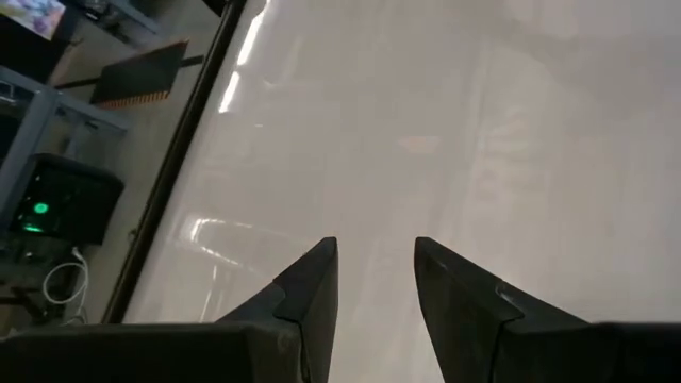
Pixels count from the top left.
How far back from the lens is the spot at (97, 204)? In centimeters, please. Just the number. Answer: 253.1
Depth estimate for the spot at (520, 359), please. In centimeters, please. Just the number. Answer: 5.3
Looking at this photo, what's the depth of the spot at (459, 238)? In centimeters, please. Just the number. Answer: 24.2
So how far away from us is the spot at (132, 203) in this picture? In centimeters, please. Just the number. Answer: 244.5
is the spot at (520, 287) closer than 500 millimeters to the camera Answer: yes
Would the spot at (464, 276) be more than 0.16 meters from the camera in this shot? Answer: no
